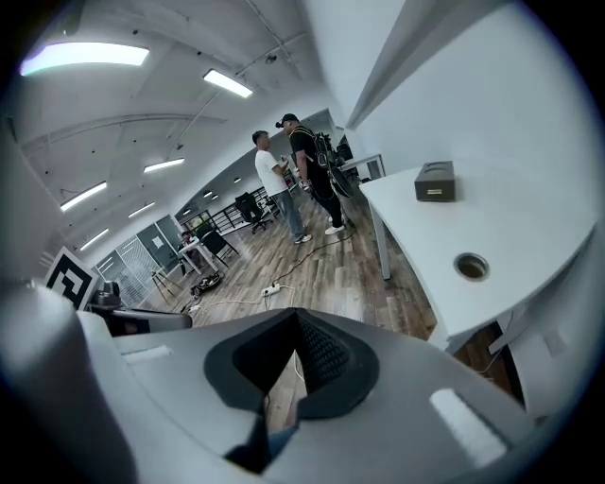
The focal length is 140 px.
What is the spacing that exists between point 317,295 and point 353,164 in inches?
81.78

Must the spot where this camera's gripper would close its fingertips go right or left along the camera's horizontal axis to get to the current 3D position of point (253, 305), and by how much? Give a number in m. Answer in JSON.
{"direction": "left", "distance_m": 0.512}

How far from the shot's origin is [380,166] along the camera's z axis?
6.579 ft

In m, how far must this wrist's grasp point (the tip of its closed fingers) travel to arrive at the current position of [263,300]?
1.604

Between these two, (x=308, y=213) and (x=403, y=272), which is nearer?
(x=403, y=272)

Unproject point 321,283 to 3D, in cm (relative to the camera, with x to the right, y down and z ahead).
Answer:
(22.6, 43.0, 138.1)

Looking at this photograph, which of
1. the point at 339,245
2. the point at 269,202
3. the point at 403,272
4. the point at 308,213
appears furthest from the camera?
the point at 269,202

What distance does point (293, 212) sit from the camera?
2.166 metres

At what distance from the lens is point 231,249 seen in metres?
3.560

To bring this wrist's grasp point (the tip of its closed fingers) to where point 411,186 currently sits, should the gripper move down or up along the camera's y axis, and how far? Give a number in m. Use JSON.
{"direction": "up", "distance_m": 0.275}

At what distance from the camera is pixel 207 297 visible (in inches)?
81.78

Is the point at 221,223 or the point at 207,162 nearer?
the point at 207,162

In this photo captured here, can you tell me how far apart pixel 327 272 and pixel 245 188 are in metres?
4.616

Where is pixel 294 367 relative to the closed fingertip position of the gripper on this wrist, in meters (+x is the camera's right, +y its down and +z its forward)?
(-0.026, 0.823, 0.684)

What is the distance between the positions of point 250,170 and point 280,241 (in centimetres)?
329.0

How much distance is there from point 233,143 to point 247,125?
71.9 centimetres

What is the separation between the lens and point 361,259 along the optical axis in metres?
1.405

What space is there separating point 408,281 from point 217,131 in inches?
225.09

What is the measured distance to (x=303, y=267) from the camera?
174.2 centimetres

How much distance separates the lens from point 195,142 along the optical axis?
3.592m

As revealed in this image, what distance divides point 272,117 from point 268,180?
2872 millimetres

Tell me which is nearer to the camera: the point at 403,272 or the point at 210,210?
the point at 403,272

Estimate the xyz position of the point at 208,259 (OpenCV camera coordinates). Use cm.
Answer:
(-198.9, 42.4, 280.5)

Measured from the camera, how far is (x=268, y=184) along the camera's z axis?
2.014m

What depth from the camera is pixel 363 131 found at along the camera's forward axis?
85.85 inches

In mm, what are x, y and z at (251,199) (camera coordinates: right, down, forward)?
(-1195, -1016, 3428)

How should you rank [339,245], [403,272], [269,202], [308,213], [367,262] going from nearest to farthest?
[403,272] < [367,262] < [339,245] < [308,213] < [269,202]
